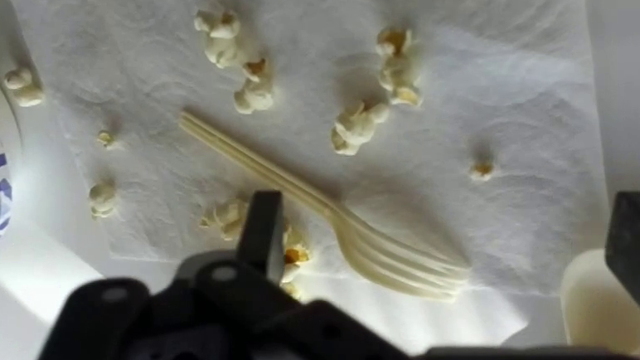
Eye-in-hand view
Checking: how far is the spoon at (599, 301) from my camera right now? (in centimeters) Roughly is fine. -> 21cm
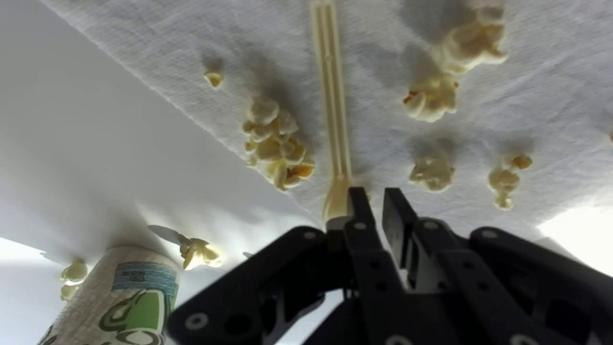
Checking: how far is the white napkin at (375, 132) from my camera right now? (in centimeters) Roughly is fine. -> 17cm
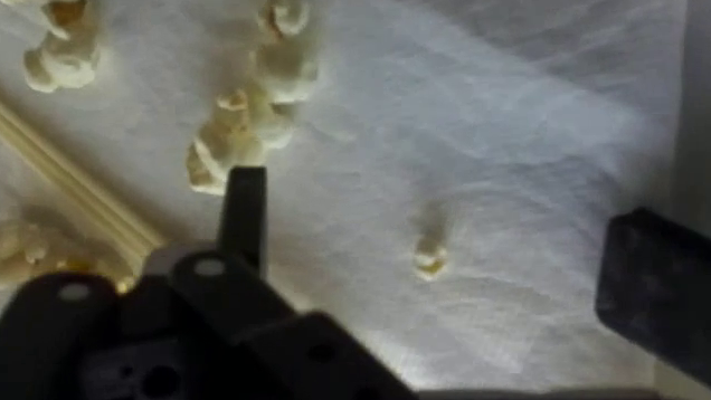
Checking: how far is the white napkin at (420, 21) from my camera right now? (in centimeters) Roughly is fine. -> 15cm
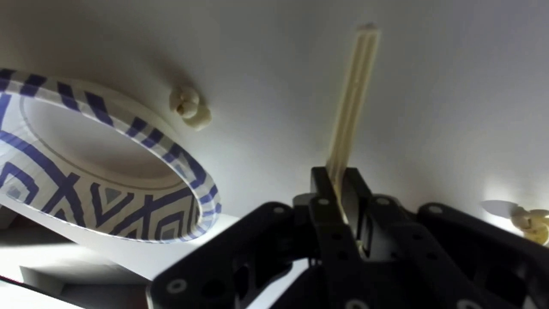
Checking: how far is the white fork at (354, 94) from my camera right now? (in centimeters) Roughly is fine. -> 13cm
